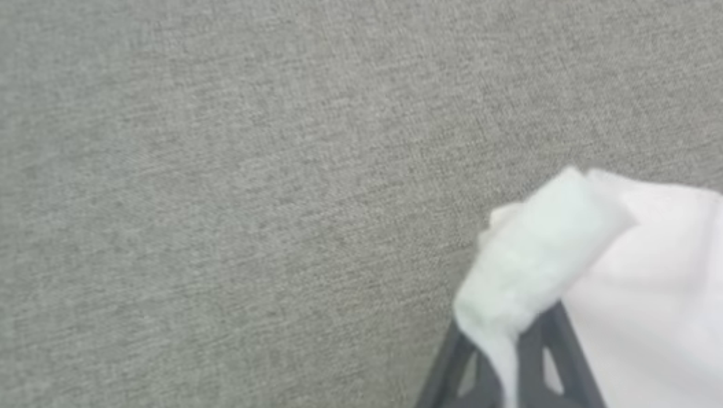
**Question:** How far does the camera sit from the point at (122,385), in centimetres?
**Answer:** Roughly 17.7 cm.

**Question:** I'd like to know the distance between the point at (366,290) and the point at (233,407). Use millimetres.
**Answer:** Around 42 mm, point to point.

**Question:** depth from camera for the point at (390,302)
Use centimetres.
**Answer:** Looks like 17.8 cm.

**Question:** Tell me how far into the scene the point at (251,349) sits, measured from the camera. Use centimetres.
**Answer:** 17.7 cm from the camera.

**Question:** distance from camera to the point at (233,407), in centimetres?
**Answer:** The point at (233,407) sits about 17.1 cm away.

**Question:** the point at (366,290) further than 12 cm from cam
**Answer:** Yes.

